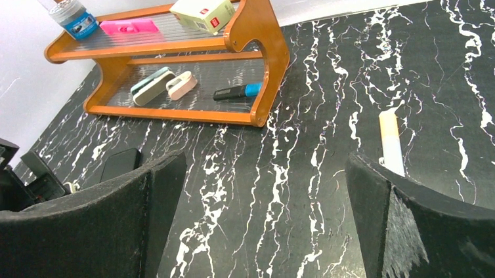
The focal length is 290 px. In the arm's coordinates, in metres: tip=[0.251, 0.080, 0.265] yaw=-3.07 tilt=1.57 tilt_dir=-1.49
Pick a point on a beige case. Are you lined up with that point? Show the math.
Beige case: pixel (203, 10)
Where the gripper would land if lowered vertically: (344, 267)
Offset right in the image ~ -0.130 m
Offset up in the image ~ 0.328 m
Image right, in the arm's axes = (cos(yaw), sin(yaw)) = (cos(-3.07), sin(-3.07)) = (-0.997, -0.072)
Image up, in the arm's axes = (-sin(yaw), cos(yaw)) = (0.072, -0.997)
Move = offset right * image right + offset up * image up = -0.130 * (-0.997, -0.072) + 0.328 * (0.072, -0.997) = (0.153, -0.318) m
Target = tip + move = (0.251, 0.080) + (0.153, -0.318) = (0.404, -0.238) m
Length of the move = sqrt(0.153**2 + (-0.318)**2) = 0.353 m
Lined up (within 0.02 m)? 0.353 >= 0.02, so no
